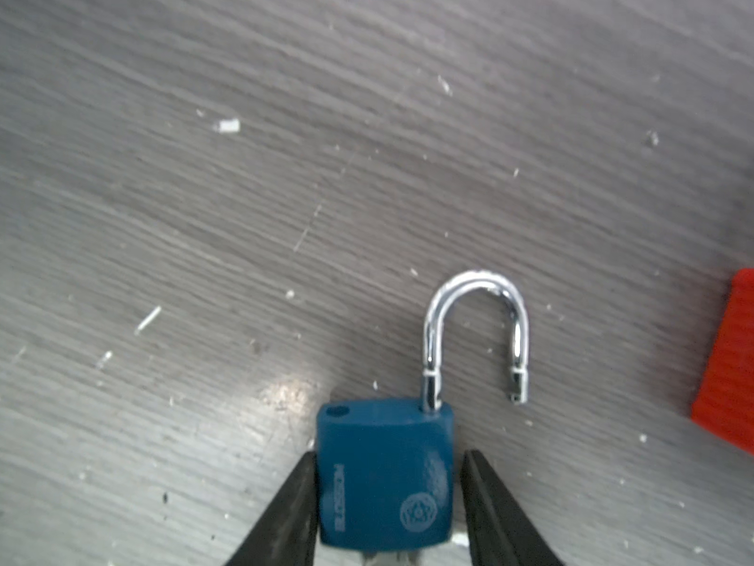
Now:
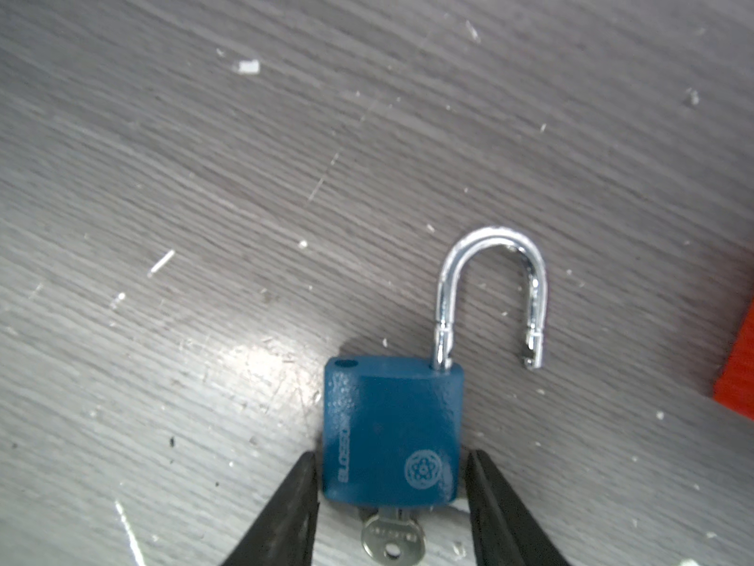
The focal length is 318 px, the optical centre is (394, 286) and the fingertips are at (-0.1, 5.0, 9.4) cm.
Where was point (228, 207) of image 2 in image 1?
[214, 262]
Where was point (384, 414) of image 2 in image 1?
[377, 461]
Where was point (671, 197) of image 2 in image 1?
[639, 232]
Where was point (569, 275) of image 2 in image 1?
[549, 310]
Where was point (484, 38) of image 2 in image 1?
[456, 91]
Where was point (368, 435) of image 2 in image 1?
[363, 483]
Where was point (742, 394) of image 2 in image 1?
[717, 416]
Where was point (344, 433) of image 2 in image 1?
[339, 482]
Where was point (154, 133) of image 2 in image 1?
[136, 193]
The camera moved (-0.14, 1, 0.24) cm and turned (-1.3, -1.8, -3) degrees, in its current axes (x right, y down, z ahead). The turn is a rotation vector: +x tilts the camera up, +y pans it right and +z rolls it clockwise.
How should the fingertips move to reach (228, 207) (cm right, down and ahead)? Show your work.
Match in image 1: (214, 262)
Lens distortion: small
With the camera's turn undone = (214, 262) rotated by (1.3, 1.8, 3) degrees = (228, 246)
Parallax in y = 246 - 207 = 39 px
Pixels from centre = 246 - 286 = -40 px
Depth = (focal length · move down - pixels from centre · move ahead) / parallax = (318 · 1 - (-40) · 0.24) / 39 = (318 - (-9.6)) / 39 = 327.6 / 39 = 8.4 cm
Right of the camera = (x - centre x) · depth / focal length = (228 - 394) · 8.4 / 318 = -4.4 cm
Down from the camera = (y - centre y) · depth / focal length = (207 - 286) · 8.4 / 318 = -2.1 cm
Offset = (right, down, depth) - fingertips = (-4.4, -2.1, 8.4) - (-0.1, 5.0, 9.4) = (-4.3, -7.1, -1.0) cm
Between the fingers? no
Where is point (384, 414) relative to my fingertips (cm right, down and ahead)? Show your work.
Match in image 1: (377, 461)
Lens distortion: small, but non-square pixels can throw off triangulation
Depth by eye ≈ 8.2 cm
Right of the camera ≈ -0.3 cm
Down from the camera ≈ 3.1 cm
Offset = (right, down, depth) - fingertips = (-0.3, 3.1, 8.2) - (-0.1, 5.0, 9.4) = (-0.2, -1.9, -1.2) cm
Between the fingers? no
